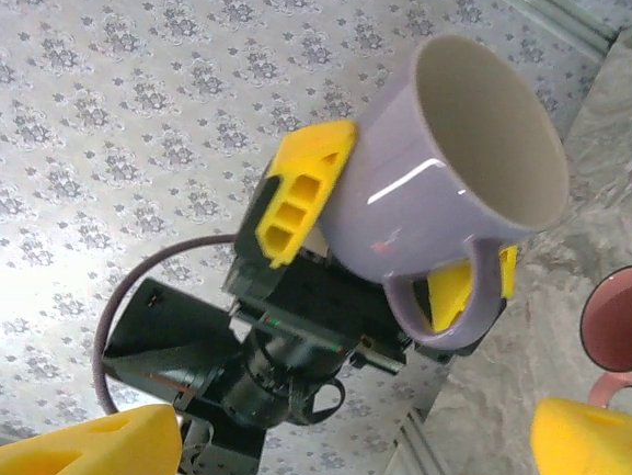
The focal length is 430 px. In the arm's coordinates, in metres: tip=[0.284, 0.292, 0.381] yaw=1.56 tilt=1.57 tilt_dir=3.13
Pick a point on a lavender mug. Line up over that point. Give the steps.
Lavender mug: pixel (437, 160)
Going straight down, the gripper lands: right of the image
Error right in the image: about 0.049 m (measured in the arm's xy plane; from this camera angle, the point appears left of the landing spot)
Error up in the image: about 0.070 m
Image right, in the arm's axes = (cos(yaw), sin(yaw)) = (cos(1.56), sin(1.56)) = (0.011, 1.000)
Image up, in the arm's axes = (-sin(yaw), cos(yaw)) = (-1.000, 0.011)
Move = error right * image right + error up * image up = 0.049 * (0.011, 1.000) + 0.070 * (-1.000, 0.011) = (-0.069, 0.050) m
Target = tip + move = (0.284, 0.292) + (-0.069, 0.050) = (0.215, 0.342) m
Distance to move = sqrt((-0.069)^2 + 0.050^2) = 0.085 m
Lined up before the move (within 0.02 m)? 0.085 >= 0.02, so no
